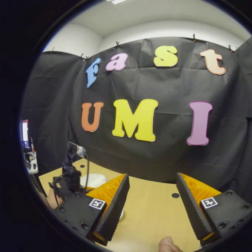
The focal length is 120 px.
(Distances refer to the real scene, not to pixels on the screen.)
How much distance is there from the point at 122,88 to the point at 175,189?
37.52 inches

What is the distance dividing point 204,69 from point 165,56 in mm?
312

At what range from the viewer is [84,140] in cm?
112.2

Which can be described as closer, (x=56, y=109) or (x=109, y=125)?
(x=109, y=125)

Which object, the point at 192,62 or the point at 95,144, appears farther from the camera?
the point at 95,144

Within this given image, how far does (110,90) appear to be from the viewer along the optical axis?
0.938 meters

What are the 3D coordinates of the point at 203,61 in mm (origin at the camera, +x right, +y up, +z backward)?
(515, 573, -574)

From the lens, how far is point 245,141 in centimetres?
47.2

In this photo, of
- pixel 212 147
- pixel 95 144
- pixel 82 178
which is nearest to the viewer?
pixel 212 147

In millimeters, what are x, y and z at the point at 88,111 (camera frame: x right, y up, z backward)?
(-370, 168, -1070)

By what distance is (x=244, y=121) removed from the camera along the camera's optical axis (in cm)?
47.3

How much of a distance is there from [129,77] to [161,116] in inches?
17.39

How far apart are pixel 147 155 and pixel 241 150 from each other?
2.363 ft

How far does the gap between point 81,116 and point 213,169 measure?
1.309 m

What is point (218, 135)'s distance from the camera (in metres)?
0.562

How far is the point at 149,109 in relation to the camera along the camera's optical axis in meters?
0.747

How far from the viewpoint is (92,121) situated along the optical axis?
103.9 cm

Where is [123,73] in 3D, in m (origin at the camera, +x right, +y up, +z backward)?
(-0.044, 0.501, -0.869)

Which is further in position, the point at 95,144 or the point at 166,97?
the point at 95,144

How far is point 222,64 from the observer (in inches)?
20.05

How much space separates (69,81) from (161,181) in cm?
159.9

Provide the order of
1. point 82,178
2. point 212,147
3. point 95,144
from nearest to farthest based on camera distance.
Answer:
point 212,147
point 82,178
point 95,144

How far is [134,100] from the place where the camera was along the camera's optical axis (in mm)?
805
